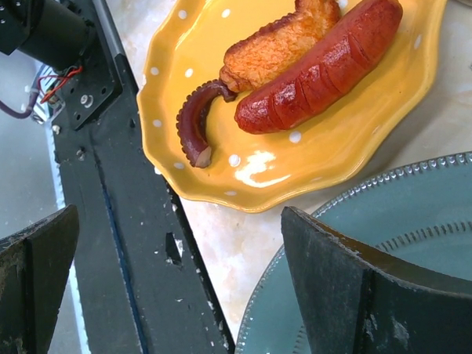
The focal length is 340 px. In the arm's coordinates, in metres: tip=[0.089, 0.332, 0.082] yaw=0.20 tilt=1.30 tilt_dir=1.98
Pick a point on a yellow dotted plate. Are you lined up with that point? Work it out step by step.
Yellow dotted plate: at (267, 167)
Spot straight below the gripper: (254, 237)
Gap right in the image ≈ 0.017 m
Gap up in the image ≈ 0.037 m
Image right, in the arm's axes = (cos(yaw), sin(yaw)) = (cos(0.20), sin(0.20)) = (0.980, 0.199)
Image up, in the arm's axes = (-sin(yaw), cos(yaw)) = (-0.199, 0.980)
Move = gap right · image right + gap up · image up = 0.017 · (0.980, 0.199) + 0.037 · (-0.199, 0.980) = (0.009, 0.040) m
Target = tip + move = (0.089, 0.332) + (0.009, 0.040) = (0.098, 0.372) m
Length of the move = √(0.009² + 0.040²) = 0.041 m
Lined up (within 0.02 m)? 0.041 ≥ 0.02, so no
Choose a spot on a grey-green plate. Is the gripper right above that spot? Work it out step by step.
Grey-green plate: at (433, 211)
Spot straight below the gripper: (254, 237)
Gap right in the image ≈ 0.091 m
Gap up in the image ≈ -0.001 m
Image right, in the arm's axes = (cos(yaw), sin(yaw)) = (cos(0.20), sin(0.20)) = (0.980, 0.199)
Image up, in the arm's axes = (-sin(yaw), cos(yaw)) = (-0.199, 0.980)
Move = gap right · image right + gap up · image up = 0.091 · (0.980, 0.199) + (-0.001) · (-0.199, 0.980) = (0.089, 0.017) m
Target = tip + move = (0.089, 0.332) + (0.089, 0.017) = (0.178, 0.349) m
Length of the move = √(0.089² + 0.017²) = 0.091 m
Lined up (within 0.02 m)? 0.091 ≥ 0.02, so no
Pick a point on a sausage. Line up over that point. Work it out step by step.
Sausage: at (343, 56)
Spot straight below the gripper: (254, 237)
Gap right in the image ≈ 0.072 m
Gap up in the image ≈ 0.073 m
Image right, in the arm's axes = (cos(yaw), sin(yaw)) = (cos(0.20), sin(0.20)) = (0.980, 0.199)
Image up, in the arm's axes = (-sin(yaw), cos(yaw)) = (-0.199, 0.980)
Move = gap right · image right + gap up · image up = 0.072 · (0.980, 0.199) + 0.073 · (-0.199, 0.980) = (0.056, 0.086) m
Target = tip + move = (0.089, 0.332) + (0.056, 0.086) = (0.145, 0.418) m
Length of the move = √(0.056² + 0.086²) = 0.103 m
Already lined up (within 0.02 m)? 0.103 ≥ 0.02, so no
